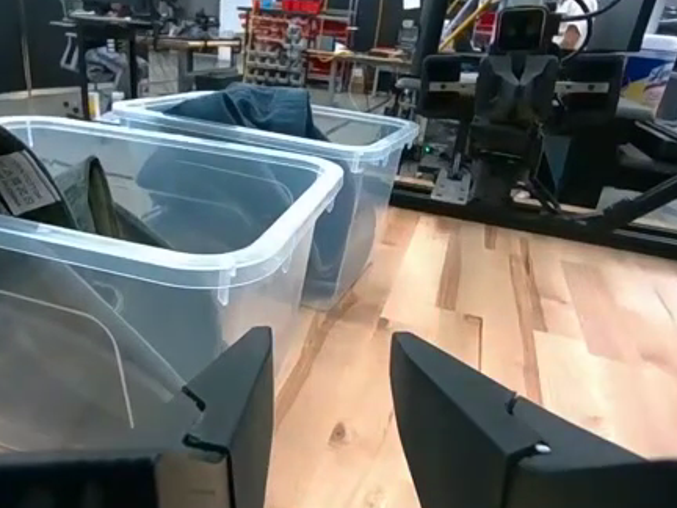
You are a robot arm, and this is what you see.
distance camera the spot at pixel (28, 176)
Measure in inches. 9.0 in
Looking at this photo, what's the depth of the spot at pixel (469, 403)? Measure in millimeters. 74 mm
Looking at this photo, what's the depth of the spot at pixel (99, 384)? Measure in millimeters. 240 mm
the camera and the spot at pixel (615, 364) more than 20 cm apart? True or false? True
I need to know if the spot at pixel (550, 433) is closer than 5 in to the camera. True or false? True
